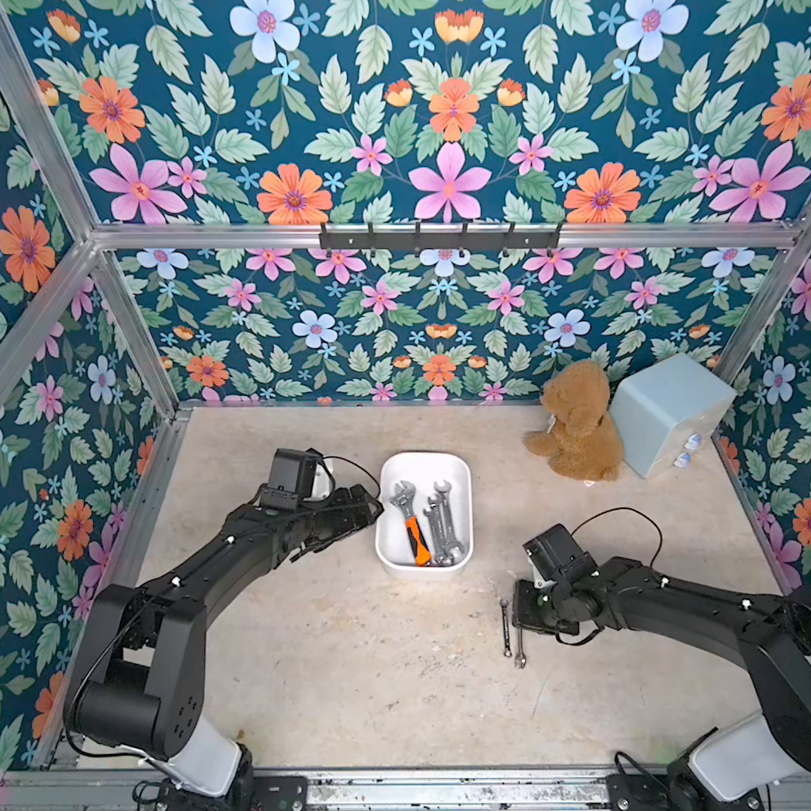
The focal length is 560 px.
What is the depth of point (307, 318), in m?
1.098
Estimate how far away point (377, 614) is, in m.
0.931
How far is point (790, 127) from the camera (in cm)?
83.6
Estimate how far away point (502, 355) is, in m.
1.172
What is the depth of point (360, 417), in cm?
121.5
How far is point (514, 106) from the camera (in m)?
0.808
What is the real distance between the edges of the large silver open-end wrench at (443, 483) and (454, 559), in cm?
15.7
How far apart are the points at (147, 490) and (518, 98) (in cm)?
95.4
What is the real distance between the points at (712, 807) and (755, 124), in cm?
92.6
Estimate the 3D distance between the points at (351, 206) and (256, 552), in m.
0.608
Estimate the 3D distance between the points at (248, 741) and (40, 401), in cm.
59.9
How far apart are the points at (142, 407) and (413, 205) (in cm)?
68.9
